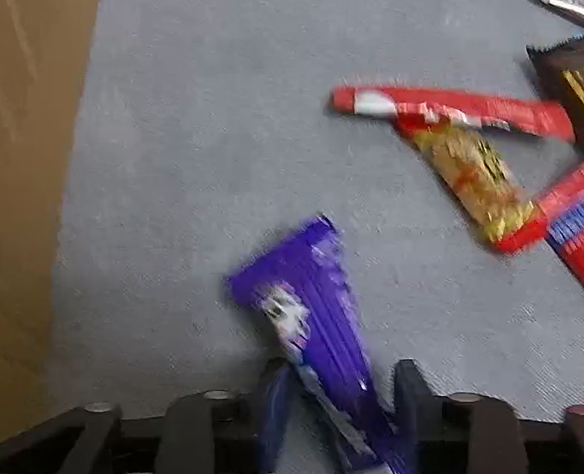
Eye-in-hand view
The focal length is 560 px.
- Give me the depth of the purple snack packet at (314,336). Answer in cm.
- 15.3cm
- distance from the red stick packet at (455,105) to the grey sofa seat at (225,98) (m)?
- 0.096m
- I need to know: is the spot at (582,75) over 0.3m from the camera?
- no
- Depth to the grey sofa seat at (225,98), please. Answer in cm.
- 22.6cm
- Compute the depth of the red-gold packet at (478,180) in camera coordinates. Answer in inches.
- 8.1in
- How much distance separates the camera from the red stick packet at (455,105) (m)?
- 0.219m
